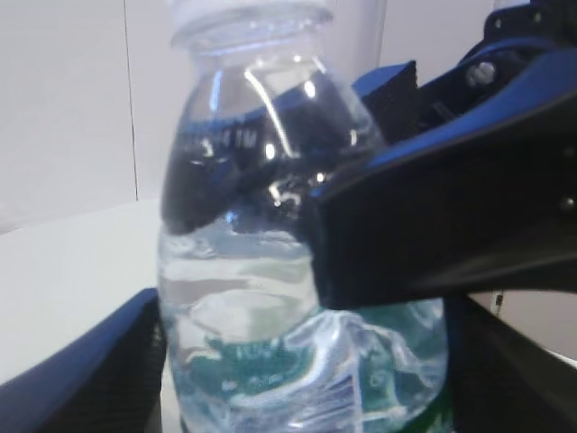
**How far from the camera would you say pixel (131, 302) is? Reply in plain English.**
The range from the camera to pixel (131, 302) is 0.108 m.

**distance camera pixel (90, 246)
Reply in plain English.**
The z-distance from the camera to pixel (90, 246) is 0.631 m.

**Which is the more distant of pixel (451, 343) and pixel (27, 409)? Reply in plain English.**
Comparing how far pixel (451, 343) and pixel (27, 409) are from the camera, the farther is pixel (451, 343).

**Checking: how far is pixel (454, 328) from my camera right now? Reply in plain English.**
From the lens, pixel (454, 328) is about 0.102 m away.

